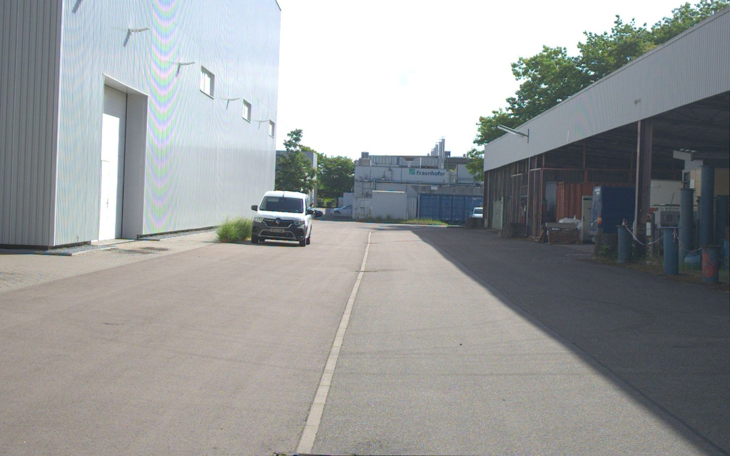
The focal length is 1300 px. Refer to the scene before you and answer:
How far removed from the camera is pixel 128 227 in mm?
39373

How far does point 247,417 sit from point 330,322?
729 cm

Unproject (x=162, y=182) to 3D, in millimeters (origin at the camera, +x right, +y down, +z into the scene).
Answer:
(-6303, -1297, 41099)

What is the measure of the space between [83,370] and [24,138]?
62.8ft

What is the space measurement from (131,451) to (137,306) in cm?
925

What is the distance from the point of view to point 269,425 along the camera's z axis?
8.90 m

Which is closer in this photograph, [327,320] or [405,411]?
[405,411]

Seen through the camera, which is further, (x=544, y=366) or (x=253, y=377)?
(x=544, y=366)

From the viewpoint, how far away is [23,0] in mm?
28927

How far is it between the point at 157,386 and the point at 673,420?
3939 mm

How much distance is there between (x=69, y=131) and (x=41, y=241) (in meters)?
2.51

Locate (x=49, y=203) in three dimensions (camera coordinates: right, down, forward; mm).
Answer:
(-6947, -428, 28959)

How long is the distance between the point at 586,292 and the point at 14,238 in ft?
43.5

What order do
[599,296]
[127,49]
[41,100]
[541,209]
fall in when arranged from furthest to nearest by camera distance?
[541,209]
[127,49]
[41,100]
[599,296]

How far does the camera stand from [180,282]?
70.5ft

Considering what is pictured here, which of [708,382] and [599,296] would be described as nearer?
[708,382]

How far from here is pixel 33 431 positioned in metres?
8.10

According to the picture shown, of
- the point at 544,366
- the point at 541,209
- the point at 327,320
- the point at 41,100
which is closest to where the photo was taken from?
the point at 544,366

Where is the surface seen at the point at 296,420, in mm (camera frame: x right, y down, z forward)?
(-462, 1380, 9166)

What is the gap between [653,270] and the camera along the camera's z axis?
30961 mm

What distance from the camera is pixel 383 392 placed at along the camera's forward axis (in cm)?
1066

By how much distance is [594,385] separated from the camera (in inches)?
424

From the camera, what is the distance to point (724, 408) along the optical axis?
9.69 meters
